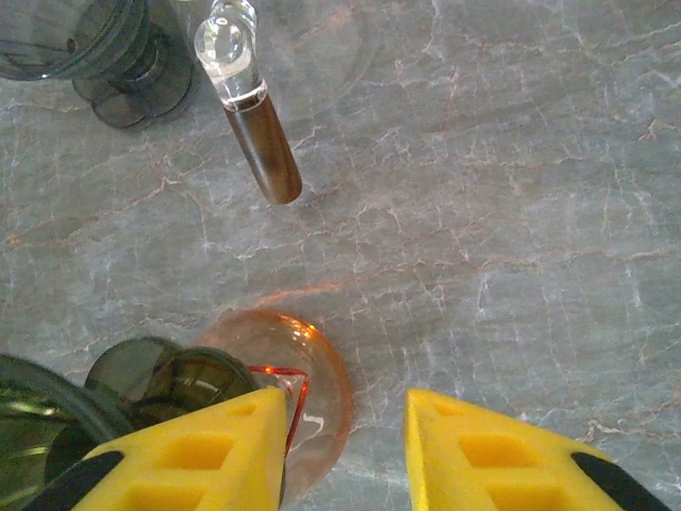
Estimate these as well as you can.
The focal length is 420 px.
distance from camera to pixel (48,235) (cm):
28.8
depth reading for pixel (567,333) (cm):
22.1
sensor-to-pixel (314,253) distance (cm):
25.1
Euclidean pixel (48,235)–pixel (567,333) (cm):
33.8
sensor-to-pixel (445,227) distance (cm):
23.7
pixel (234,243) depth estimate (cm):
26.1
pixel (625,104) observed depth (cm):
22.5
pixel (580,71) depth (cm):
23.1
